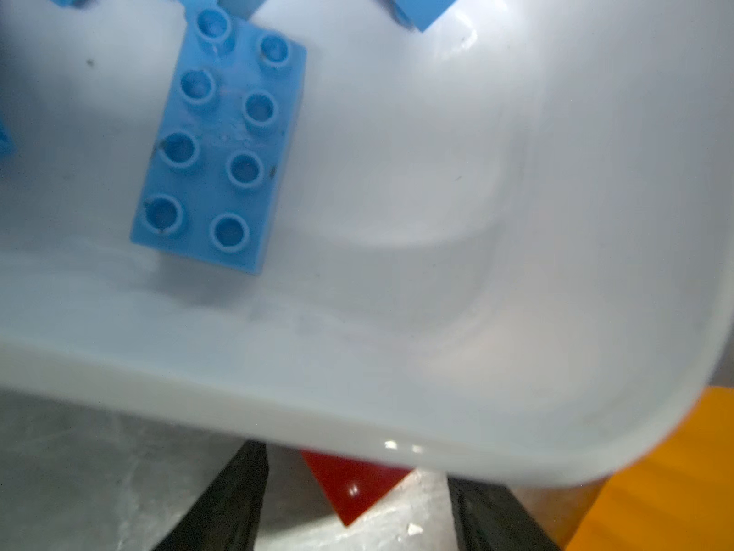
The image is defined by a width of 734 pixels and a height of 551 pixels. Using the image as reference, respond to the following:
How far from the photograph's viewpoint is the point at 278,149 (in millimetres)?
88

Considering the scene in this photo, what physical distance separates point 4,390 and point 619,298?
16.9cm

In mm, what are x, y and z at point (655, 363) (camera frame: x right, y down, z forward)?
(60, 17, 65)

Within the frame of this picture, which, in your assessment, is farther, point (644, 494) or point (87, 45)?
point (644, 494)

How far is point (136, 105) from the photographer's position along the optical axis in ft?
0.313

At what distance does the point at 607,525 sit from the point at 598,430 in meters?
0.099

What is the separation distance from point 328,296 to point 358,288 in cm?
1.1

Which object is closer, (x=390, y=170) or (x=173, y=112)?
(x=173, y=112)

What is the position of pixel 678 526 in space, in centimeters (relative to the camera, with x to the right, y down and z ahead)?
(10.2, 7.7, 10.2)

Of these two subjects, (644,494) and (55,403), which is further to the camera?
(644,494)

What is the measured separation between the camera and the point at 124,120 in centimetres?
9.4

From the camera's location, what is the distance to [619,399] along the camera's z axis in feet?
0.203

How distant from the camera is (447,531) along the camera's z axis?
11.6 centimetres

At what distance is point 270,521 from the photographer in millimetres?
101

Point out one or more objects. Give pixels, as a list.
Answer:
- lone red brick (352, 481)

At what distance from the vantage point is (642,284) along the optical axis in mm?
76

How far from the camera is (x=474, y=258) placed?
123mm

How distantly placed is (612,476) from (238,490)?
14.8 centimetres
